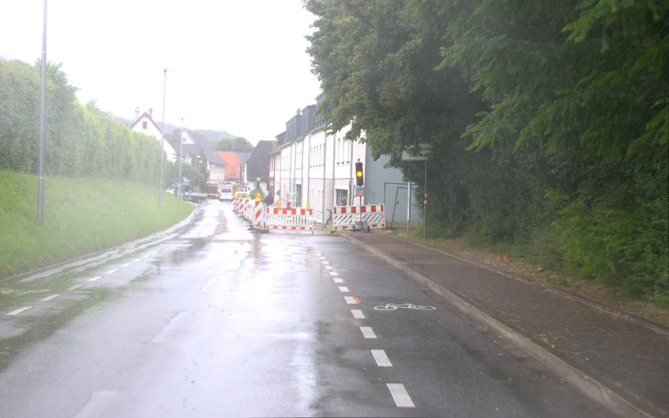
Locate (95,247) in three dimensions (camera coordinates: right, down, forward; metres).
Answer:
(-5.70, 1.03, 28.69)

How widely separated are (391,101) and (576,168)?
865cm

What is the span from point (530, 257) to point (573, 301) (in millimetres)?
9598

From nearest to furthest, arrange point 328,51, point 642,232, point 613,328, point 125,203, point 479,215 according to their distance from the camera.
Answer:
point 613,328
point 642,232
point 479,215
point 328,51
point 125,203

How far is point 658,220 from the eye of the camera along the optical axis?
613 inches

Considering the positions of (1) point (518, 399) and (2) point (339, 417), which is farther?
(1) point (518, 399)

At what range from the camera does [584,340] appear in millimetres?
11399

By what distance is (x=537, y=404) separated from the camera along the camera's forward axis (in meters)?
8.58

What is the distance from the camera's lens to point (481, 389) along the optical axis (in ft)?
30.3

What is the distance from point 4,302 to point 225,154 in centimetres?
2970

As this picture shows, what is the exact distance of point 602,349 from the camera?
35.2 feet

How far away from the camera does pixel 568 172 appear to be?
19.5 metres

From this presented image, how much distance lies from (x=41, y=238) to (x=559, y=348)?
16.5m

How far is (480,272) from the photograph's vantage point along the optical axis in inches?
851

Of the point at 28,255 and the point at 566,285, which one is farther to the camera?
the point at 28,255

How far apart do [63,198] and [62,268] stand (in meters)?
10.0

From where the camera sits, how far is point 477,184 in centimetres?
3047

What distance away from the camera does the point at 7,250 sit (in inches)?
838

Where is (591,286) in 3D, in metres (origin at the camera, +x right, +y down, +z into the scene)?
(3.77, 1.18, 17.38)

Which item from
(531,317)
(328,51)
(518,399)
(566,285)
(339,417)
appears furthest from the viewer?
(328,51)

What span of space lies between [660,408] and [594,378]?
1364 millimetres

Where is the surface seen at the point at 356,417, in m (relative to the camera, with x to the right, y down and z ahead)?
(0.17, 1.42, 8.03)
